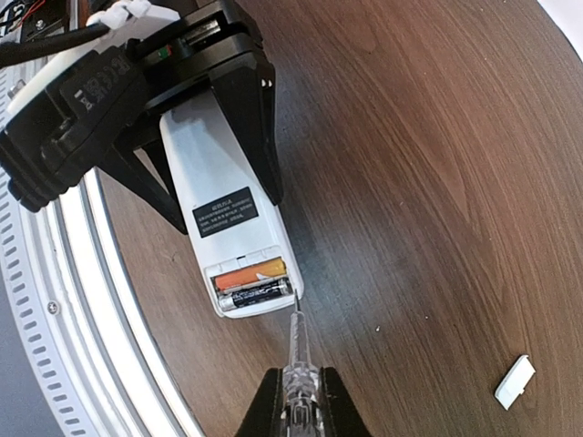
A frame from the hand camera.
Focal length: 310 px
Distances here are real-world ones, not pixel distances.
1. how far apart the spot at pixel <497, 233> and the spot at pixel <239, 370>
24.6 cm
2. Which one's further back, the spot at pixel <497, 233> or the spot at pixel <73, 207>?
The spot at pixel <497, 233>
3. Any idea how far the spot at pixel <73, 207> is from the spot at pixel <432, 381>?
32.4 cm
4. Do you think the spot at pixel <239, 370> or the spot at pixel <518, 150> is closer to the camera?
The spot at pixel <239, 370>
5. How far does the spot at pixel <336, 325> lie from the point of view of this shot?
21.3 cm
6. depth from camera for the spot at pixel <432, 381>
21.1 cm
